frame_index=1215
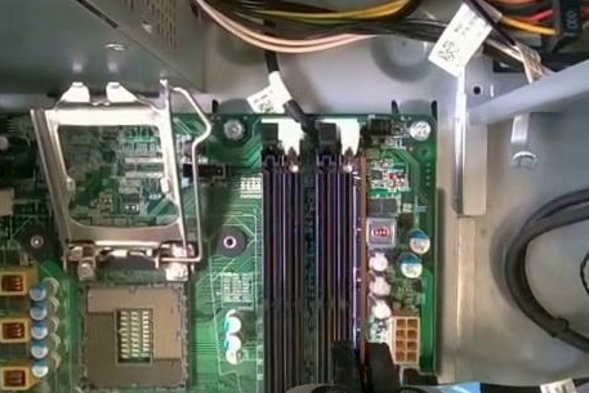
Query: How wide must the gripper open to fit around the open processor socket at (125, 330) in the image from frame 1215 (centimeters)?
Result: 3.8 cm
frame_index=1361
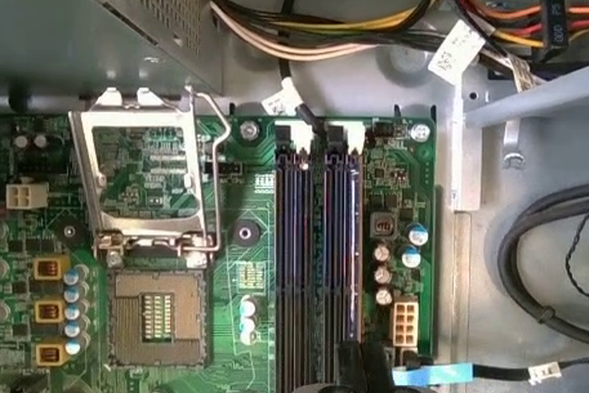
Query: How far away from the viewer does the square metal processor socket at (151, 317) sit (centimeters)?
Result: 21.7 cm
